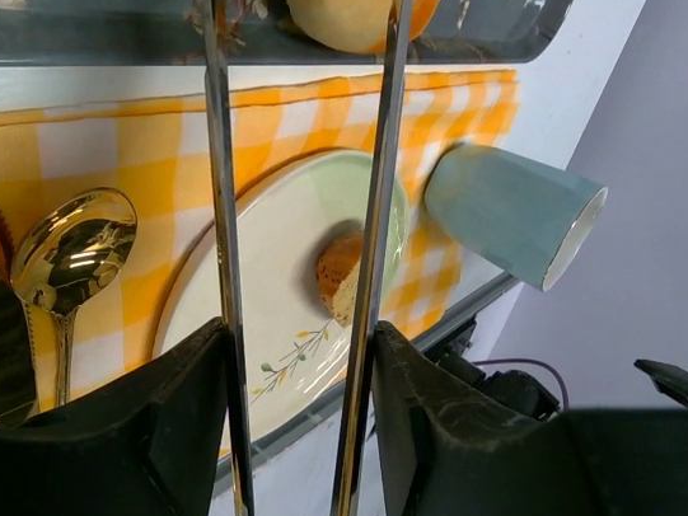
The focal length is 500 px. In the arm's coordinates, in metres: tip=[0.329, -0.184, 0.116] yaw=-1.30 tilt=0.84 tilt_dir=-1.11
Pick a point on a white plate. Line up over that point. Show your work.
White plate: at (309, 202)
Spot straight below the gripper: (300, 330)
Error right in the picture ≈ 0.095 m
Error up in the picture ≈ -0.042 m, after correcting for the viewing angle (in raw pixels, the point is above the landing spot)
Picture right, in the arm's axes = (cos(yaw), sin(yaw)) = (cos(-1.30), sin(-1.30)) = (0.267, -0.964)
Picture up, in the arm's axes = (-sin(yaw), cos(yaw)) = (0.964, 0.267)
Move = error right * picture right + error up * picture up = 0.095 * (0.267, -0.964) + (-0.042) * (0.964, 0.267) = (-0.015, -0.103) m
New position = tip + move = (0.329, -0.184) + (-0.015, -0.103) = (0.314, -0.287) m
Length of the move = sqrt((-0.015)^2 + (-0.103)^2) = 0.104 m
Lined up to begin with (within 0.02 m)? 0.104 >= 0.02, so no
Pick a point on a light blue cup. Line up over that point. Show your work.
Light blue cup: at (524, 212)
Spot straight below the gripper: (300, 330)
Error right in the picture ≈ 0.225 m
Error up in the picture ≈ -0.082 m, after correcting for the viewing angle (in raw pixels, the point is above the landing spot)
Picture right, in the arm's axes = (cos(yaw), sin(yaw)) = (cos(-1.30), sin(-1.30)) = (0.267, -0.964)
Picture up, in the arm's axes = (-sin(yaw), cos(yaw)) = (0.964, 0.267)
Move = error right * picture right + error up * picture up = 0.225 * (0.267, -0.964) + (-0.082) * (0.964, 0.267) = (-0.019, -0.239) m
New position = tip + move = (0.329, -0.184) + (-0.019, -0.239) = (0.310, -0.423) m
Length of the move = sqrt((-0.019)^2 + (-0.239)^2) = 0.240 m
Lined up to begin with (within 0.02 m)? 0.240 >= 0.02, so no
